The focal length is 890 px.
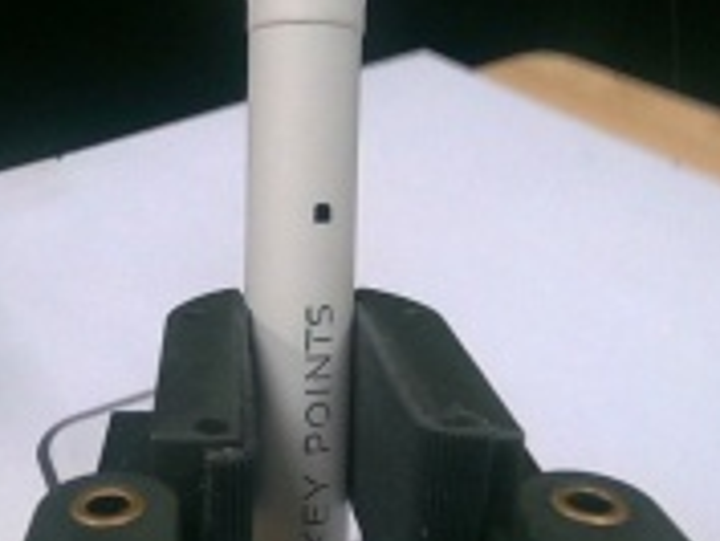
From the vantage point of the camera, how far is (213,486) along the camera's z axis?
6.7cm

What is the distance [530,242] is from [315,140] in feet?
1.068

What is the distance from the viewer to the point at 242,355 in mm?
80

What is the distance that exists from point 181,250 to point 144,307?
4.6 centimetres

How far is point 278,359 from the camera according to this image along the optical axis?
8.5cm

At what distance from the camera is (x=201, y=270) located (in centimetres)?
38.5

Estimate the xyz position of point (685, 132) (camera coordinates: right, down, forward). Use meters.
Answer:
(0.176, -0.076, 0.532)

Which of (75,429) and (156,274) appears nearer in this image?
(75,429)

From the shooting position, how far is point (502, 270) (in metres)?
0.382

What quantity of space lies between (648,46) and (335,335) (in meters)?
1.565

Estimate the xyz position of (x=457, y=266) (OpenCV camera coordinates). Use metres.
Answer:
(0.039, -0.001, 0.385)

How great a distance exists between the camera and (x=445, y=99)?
537 mm

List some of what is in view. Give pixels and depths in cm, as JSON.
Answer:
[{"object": "pen", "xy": [303, 229], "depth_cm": 8.4}]

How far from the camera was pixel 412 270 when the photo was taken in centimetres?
38.3

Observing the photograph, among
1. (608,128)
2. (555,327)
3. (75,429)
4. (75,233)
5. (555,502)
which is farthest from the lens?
(608,128)

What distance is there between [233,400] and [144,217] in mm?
369

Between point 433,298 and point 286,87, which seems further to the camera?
point 433,298

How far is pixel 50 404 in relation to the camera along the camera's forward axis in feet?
1.009
